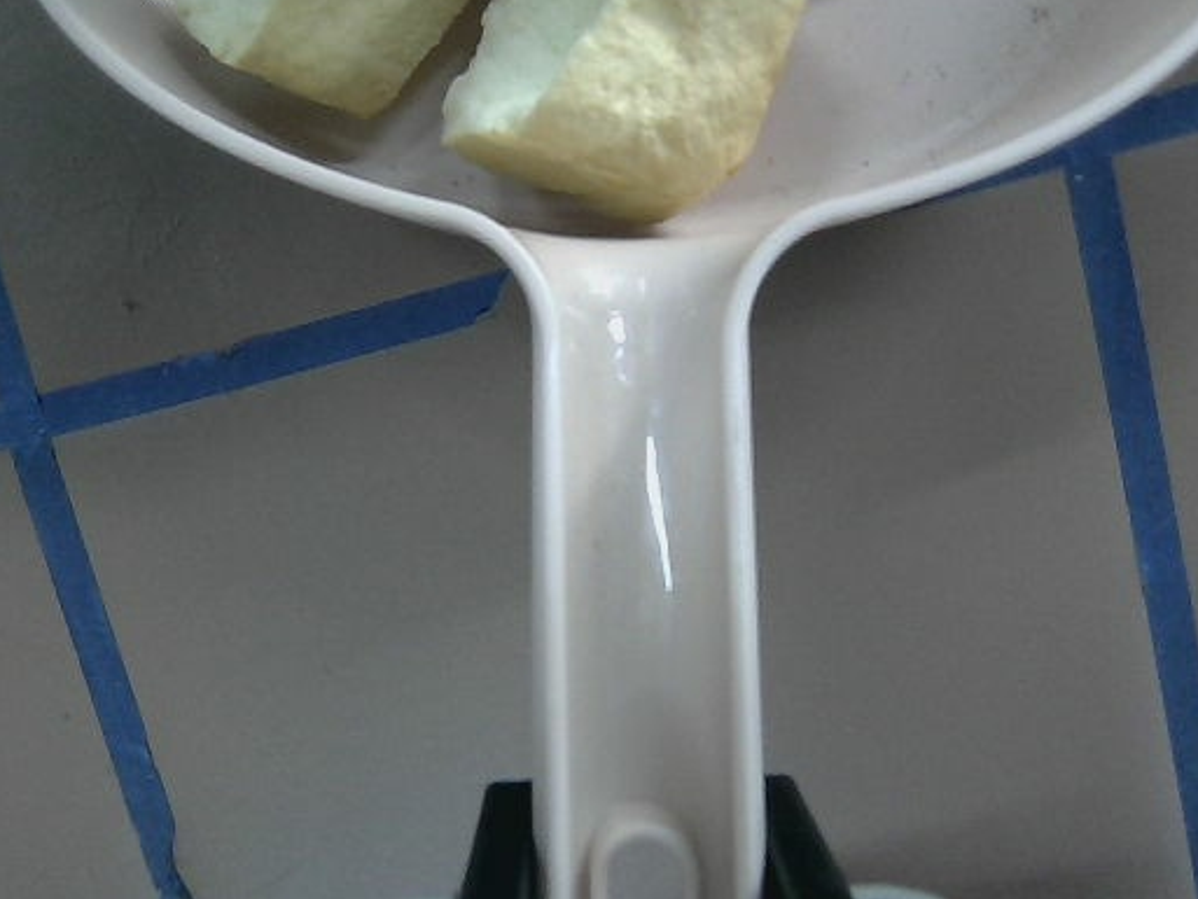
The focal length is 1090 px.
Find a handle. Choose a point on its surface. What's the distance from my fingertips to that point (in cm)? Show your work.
Where the fingertips would meet: at (635, 846), depth ≈ 16.0 cm
Handle: at (648, 608), depth ≈ 14.2 cm
Forward = object depth - fingertip depth = 14.2 - 16.0 = -1.8 cm
Right of the fingertips ≈ 0.0 cm
Down from the fingertips ≈ -3.8 cm
Straight-line distance = √(forward² + right² + down²) = √((-1.8)² + 0.0² + (-3.8)²) = 4.2 cm
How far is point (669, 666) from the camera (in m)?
0.14
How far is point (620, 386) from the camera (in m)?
0.14
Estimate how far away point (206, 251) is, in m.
0.24
